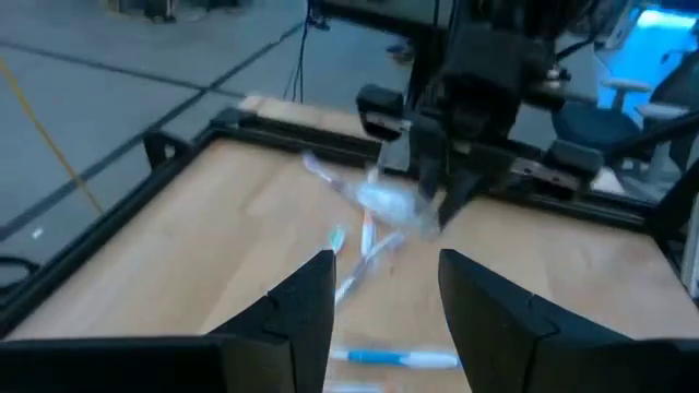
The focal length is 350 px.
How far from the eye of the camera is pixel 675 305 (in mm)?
438

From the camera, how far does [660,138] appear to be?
447 millimetres

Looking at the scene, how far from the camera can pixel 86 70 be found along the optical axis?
263.9 cm

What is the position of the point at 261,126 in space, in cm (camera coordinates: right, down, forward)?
(-16.1, -13.1, 62.6)

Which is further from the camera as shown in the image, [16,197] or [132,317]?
[16,197]

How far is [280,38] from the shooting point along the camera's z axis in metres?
3.645

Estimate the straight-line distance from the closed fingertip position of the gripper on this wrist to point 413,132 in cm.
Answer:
17.4

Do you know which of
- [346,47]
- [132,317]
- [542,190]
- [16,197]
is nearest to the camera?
[542,190]

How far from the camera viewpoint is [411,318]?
0.382 metres

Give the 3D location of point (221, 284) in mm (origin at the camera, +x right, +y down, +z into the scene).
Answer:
(-144, 93, 387)

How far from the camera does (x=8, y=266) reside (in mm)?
1224

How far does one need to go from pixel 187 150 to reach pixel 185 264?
209mm

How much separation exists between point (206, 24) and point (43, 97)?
193.4cm

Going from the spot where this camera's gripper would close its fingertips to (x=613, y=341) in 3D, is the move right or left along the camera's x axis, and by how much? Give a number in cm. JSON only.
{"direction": "right", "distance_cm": 3.1}

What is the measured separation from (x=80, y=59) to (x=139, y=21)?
1087 mm

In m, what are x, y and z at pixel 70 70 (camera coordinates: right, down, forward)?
(-2.101, -0.966, 2.606)

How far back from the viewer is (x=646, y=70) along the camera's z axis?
9.433ft

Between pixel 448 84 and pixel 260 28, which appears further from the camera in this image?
pixel 260 28

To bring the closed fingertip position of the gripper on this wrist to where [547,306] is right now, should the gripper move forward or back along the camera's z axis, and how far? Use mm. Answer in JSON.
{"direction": "back", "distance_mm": 41}

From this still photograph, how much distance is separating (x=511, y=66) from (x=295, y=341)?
0.222 m

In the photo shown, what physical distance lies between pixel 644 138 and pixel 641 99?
197.7cm

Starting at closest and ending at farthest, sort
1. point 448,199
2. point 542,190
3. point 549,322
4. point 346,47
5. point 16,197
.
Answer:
point 549,322, point 448,199, point 542,190, point 16,197, point 346,47

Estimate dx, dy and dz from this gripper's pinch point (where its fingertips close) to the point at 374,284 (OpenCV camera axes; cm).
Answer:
(1.5, 7.9, 30.1)

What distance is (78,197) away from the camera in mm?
1617

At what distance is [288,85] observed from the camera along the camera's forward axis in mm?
2812

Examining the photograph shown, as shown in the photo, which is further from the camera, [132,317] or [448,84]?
[132,317]

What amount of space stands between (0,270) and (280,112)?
4.132 ft
